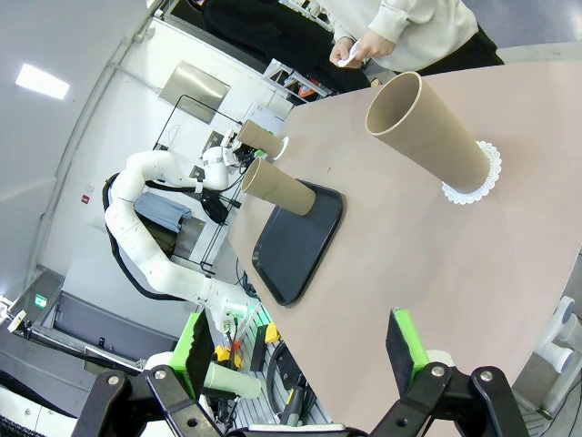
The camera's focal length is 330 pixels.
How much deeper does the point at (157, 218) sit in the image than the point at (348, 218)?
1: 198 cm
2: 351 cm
2
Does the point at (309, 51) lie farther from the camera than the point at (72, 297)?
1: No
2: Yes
1
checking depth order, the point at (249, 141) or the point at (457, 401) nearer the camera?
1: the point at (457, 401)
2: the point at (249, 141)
1
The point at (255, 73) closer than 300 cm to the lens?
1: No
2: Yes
1
